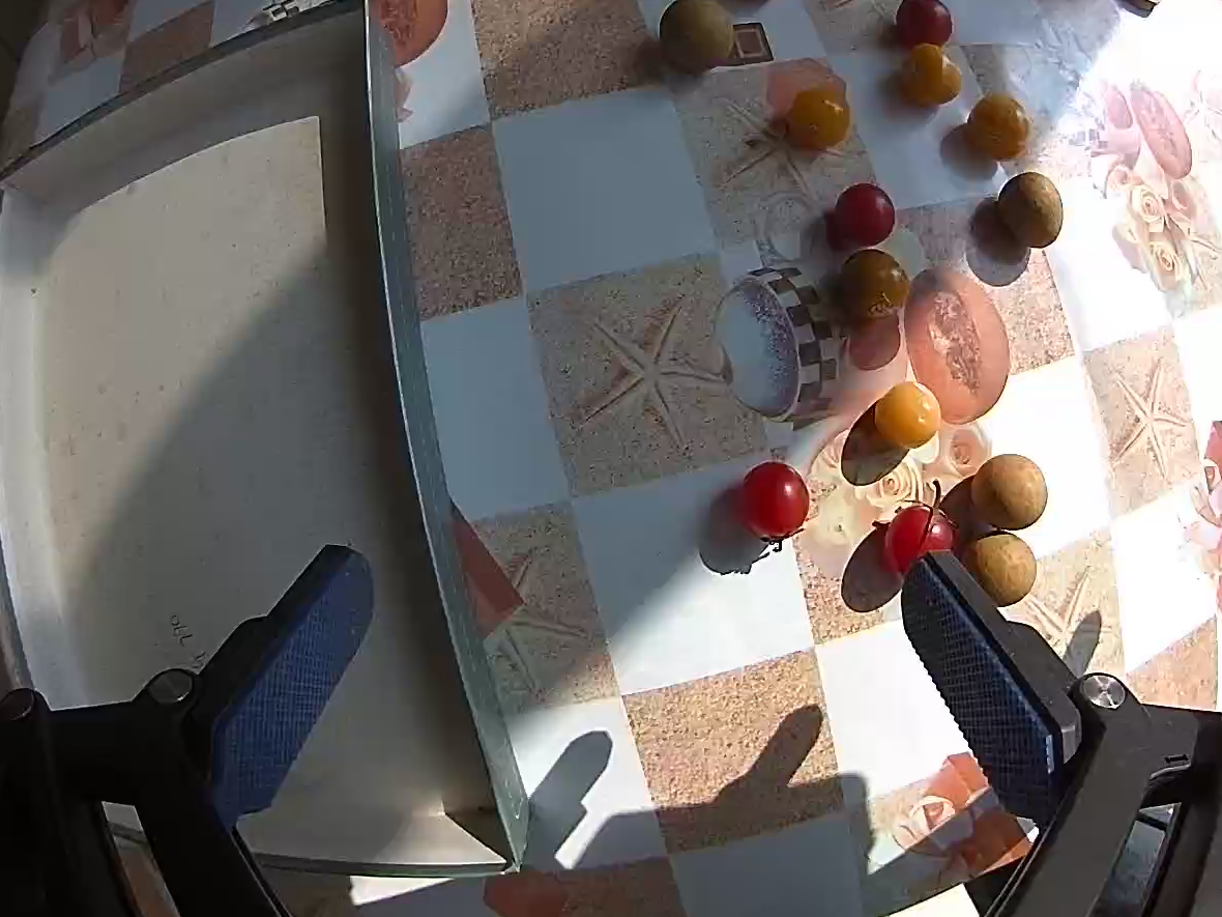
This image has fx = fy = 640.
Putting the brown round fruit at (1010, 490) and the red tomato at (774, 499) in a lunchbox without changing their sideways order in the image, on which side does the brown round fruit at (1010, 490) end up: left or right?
Right
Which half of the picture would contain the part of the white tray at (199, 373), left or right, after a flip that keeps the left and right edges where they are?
Left
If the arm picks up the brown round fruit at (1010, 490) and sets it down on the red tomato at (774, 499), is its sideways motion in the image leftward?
Yes
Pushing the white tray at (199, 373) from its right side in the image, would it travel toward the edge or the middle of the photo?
The edge
